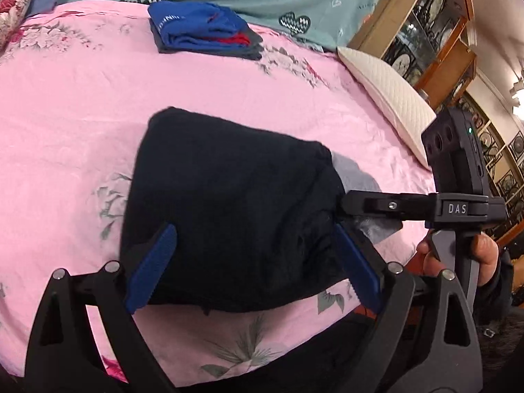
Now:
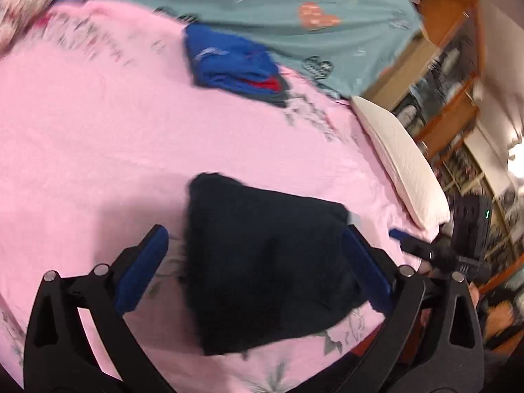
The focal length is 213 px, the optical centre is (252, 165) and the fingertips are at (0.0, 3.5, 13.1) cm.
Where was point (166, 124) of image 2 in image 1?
[133, 87]
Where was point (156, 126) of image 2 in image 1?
[122, 90]
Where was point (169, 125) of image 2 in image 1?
[135, 88]
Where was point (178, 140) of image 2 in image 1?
[143, 98]
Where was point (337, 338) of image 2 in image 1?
[335, 290]
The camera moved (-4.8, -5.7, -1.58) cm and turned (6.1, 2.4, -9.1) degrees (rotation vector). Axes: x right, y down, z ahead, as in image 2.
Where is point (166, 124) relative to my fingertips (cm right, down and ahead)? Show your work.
In image 1: (133, 87)
Lens distortion: too large to triangulate
Depth: about 28.7 cm
Right of the camera: about -12.5 cm
Down from the camera: about -5.8 cm
Offset = (right, down, depth) - fingertips = (-12.5, -5.8, 28.7) - (0.0, 3.5, 13.1) = (-12.5, -9.3, 15.6) cm
If I closed now, would that point be between the fingertips? no
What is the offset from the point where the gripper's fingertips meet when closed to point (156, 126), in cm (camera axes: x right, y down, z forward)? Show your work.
In image 1: (122, 90)
Lens distortion: too large to triangulate
Depth: about 27.5 cm
Right of the camera: about -13.5 cm
Down from the camera: about -5.5 cm
Offset = (right, down, depth) - fingertips = (-13.5, -5.5, 27.5) - (0.0, 3.5, 13.1) = (-13.5, -9.0, 14.4) cm
If I closed now, would that point be between the fingertips? no
